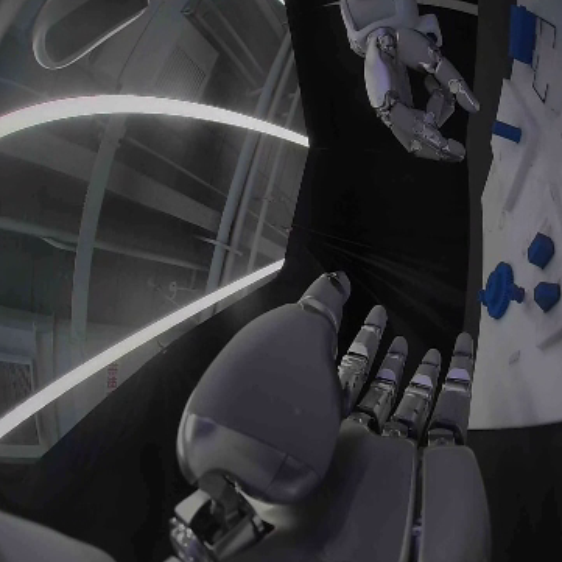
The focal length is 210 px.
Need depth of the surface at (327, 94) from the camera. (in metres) 1.21
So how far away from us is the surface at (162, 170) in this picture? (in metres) 2.06
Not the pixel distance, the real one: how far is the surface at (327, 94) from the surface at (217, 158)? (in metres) 1.70
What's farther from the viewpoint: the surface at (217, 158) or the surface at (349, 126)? surface at (217, 158)
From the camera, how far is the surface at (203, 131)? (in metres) 2.26
